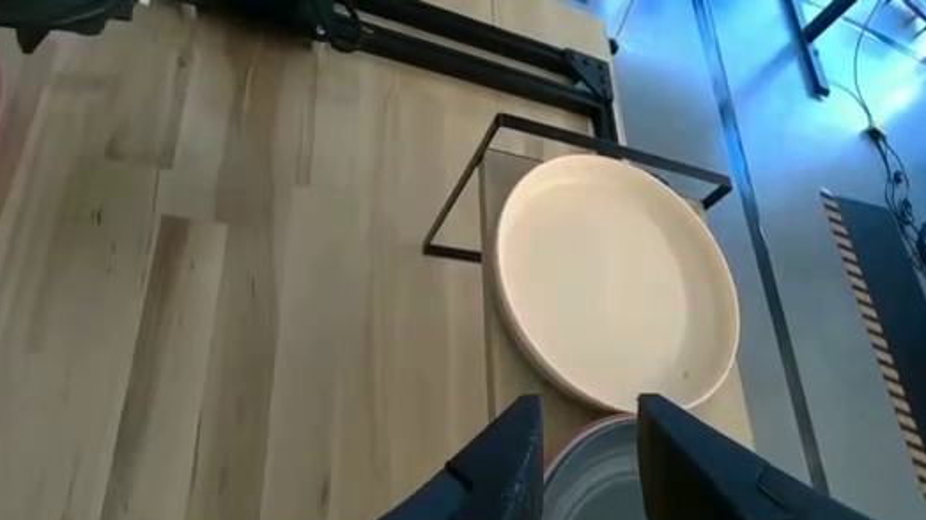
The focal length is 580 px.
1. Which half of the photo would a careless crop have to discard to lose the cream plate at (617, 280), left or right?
right
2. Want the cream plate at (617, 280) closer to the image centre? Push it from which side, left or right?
right
